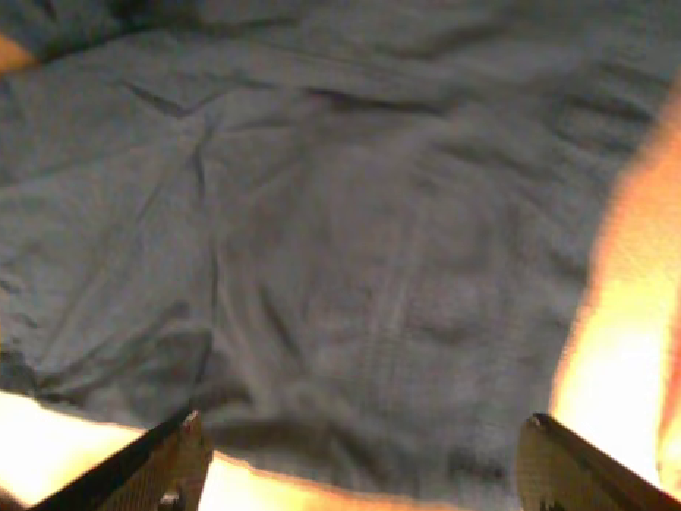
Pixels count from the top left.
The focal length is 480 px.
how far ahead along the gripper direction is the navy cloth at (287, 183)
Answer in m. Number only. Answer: 0.228
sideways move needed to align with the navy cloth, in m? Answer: left 0.048
